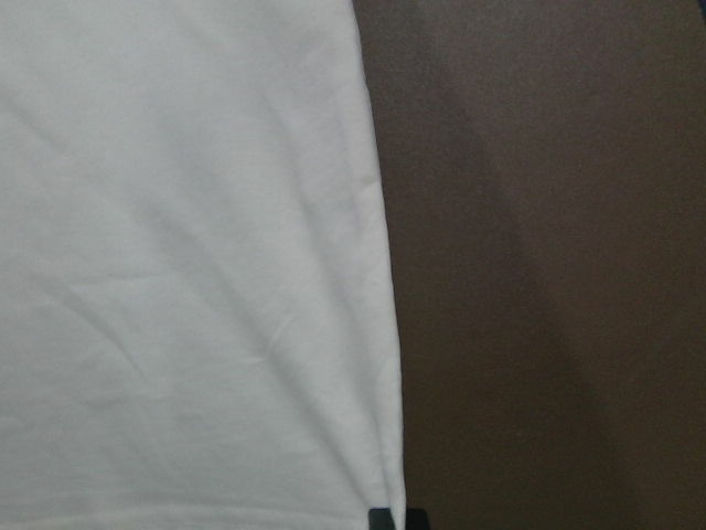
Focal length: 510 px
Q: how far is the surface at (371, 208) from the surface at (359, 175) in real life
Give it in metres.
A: 0.014 meters
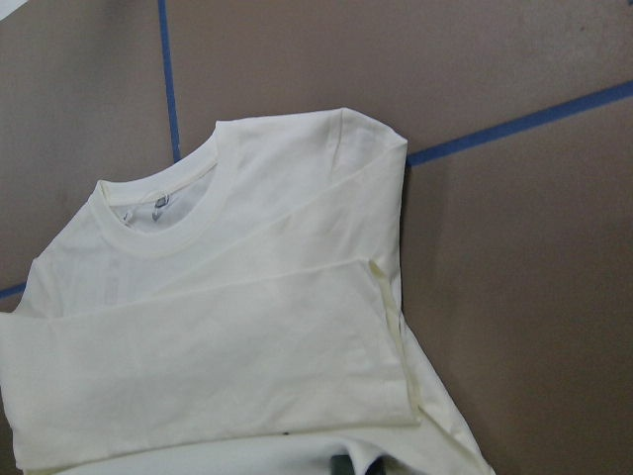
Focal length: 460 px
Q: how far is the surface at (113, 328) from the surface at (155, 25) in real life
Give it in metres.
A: 0.331 meters
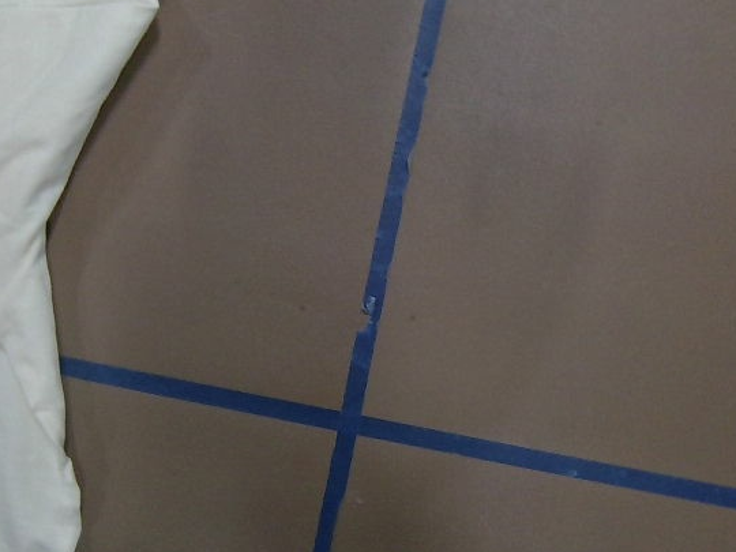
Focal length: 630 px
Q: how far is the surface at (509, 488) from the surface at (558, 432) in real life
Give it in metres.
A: 0.036 meters
